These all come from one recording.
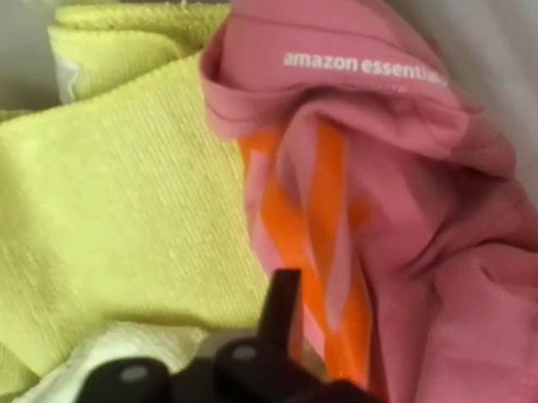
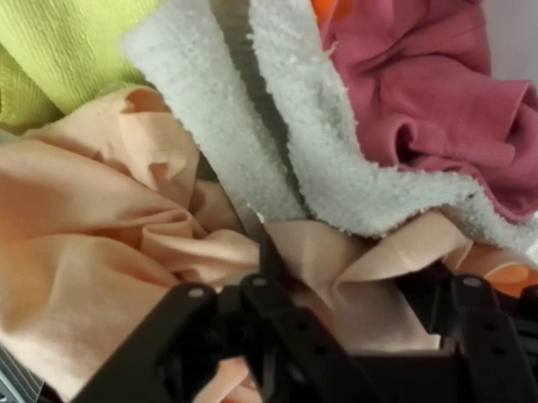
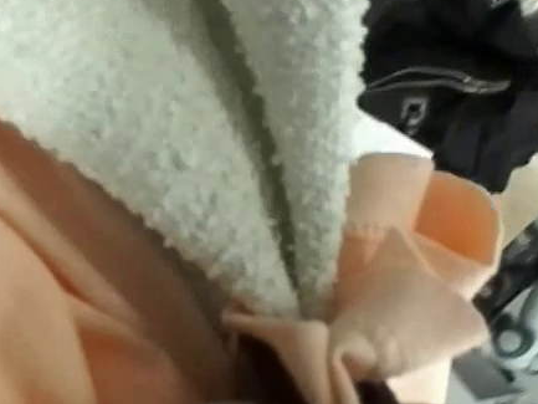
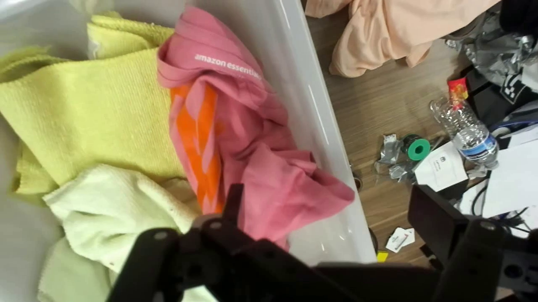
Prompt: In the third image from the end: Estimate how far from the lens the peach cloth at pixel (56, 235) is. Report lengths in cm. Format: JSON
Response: {"value_cm": 17.0}

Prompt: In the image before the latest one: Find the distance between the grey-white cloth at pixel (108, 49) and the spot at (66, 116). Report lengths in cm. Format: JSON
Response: {"value_cm": 1.2}

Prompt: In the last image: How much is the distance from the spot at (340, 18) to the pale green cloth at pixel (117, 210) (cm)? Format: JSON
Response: {"value_cm": 45.6}

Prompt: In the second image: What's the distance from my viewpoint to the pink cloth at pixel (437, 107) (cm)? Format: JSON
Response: {"value_cm": 15.3}

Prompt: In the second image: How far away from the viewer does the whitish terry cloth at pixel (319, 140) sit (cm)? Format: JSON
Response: {"value_cm": 12.8}

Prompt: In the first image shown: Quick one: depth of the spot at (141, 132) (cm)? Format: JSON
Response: {"value_cm": 20.5}

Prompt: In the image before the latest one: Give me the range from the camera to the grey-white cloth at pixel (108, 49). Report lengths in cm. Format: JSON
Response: {"value_cm": 13.8}

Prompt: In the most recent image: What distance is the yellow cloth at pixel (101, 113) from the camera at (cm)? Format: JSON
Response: {"value_cm": 22.7}

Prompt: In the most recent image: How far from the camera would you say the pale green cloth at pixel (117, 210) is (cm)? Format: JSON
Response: {"value_cm": 23.9}

